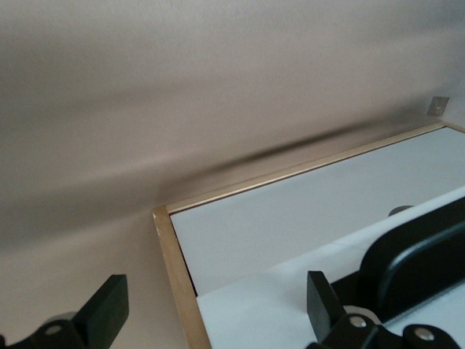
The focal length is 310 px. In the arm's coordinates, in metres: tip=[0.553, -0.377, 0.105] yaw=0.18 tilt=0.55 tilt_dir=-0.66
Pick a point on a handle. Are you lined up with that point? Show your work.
Handle: at (425, 246)
Spot straight below the gripper: (176, 185)
Gap right in the picture: about 0.095 m
Gap up in the picture: about 0.023 m, ignoring height (the point only appears below the landing spot because of the viewpoint)
Picture right, in the arm's axes = (cos(yaw), sin(yaw)) = (cos(0.18), sin(0.18)) = (0.984, 0.179)
Picture up, in the arm's axes = (-sin(yaw), cos(yaw)) = (-0.179, 0.984)
Move = gap right * picture right + gap up * picture up = 0.095 * (0.984, 0.179) + 0.023 * (-0.179, 0.984) = (0.089, 0.040) m
New position = tip + move = (0.553, -0.377) + (0.089, 0.040) = (0.642, -0.337) m
Distance to move = sqrt(0.089^2 + 0.040^2) = 0.098 m
Lined up (within 0.02 m)? 0.098 >= 0.02, so no
